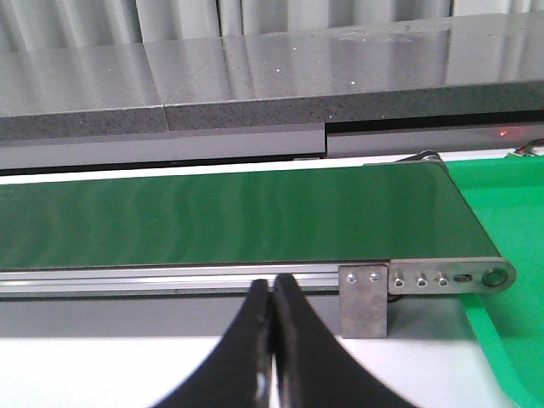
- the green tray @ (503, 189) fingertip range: 43.4 centimetres
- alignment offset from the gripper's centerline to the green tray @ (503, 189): right: 25.8 centimetres / down: 8.7 centimetres
